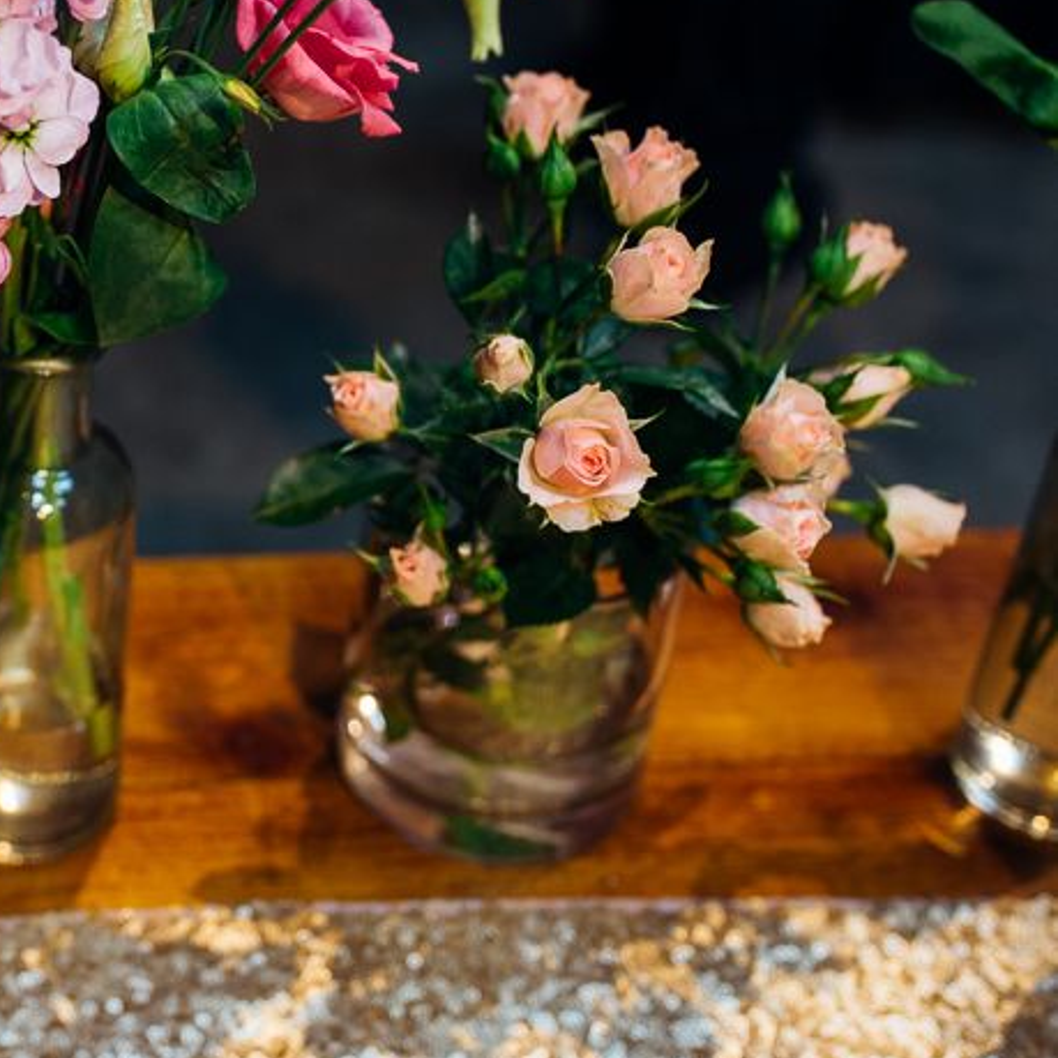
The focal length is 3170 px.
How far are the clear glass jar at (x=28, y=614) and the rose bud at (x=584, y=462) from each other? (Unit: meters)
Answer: 0.202
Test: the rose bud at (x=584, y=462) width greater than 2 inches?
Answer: no
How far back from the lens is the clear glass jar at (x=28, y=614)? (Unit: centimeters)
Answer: 99.3
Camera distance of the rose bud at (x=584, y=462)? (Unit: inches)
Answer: 34.8
